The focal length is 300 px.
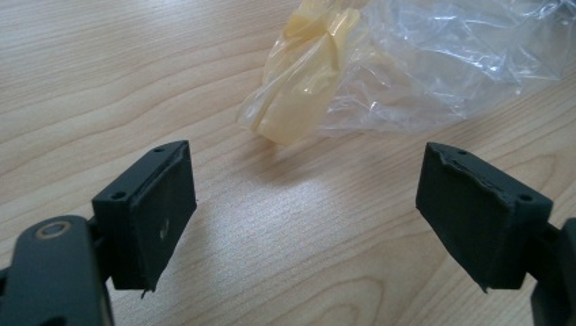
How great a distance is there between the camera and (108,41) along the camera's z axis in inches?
6.20

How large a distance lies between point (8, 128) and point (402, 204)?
173mm

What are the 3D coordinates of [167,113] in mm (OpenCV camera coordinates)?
(-57, -23, 138)

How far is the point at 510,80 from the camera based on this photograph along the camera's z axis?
168 mm

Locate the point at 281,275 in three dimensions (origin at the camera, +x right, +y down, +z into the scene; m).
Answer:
(-0.002, 0.041, 0.108)

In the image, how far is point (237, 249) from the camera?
4.37 inches

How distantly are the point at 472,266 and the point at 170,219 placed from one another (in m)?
0.082

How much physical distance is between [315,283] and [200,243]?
0.045 metres

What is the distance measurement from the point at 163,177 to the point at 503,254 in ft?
0.281

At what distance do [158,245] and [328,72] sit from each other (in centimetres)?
7.3

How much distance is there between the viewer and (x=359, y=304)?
0.346ft

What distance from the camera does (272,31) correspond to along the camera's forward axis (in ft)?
0.570

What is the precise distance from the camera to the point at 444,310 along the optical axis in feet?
0.351

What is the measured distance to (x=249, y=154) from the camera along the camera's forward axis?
13.2 cm

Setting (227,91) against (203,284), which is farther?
(227,91)

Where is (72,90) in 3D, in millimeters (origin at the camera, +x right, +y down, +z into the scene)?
(-103, -35, 140)

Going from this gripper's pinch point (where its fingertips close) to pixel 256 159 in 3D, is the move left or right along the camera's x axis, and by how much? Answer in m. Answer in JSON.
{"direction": "left", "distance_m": 0.019}

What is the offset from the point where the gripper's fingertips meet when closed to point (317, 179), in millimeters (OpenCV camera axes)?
(8, 12, 21)

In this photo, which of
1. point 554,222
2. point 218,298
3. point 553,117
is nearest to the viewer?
point 218,298

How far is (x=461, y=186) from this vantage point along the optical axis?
3.13 inches

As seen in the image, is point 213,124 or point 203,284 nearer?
point 203,284

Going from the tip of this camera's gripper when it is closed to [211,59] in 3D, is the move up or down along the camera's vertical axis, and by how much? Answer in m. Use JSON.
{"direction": "up", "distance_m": 0.052}

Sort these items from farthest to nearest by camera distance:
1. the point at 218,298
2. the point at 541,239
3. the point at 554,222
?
the point at 554,222
the point at 218,298
the point at 541,239

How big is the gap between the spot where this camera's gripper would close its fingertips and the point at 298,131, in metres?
0.008

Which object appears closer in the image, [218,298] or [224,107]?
[218,298]

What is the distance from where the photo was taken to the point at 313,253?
0.370ft

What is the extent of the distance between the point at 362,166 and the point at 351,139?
0.015 meters
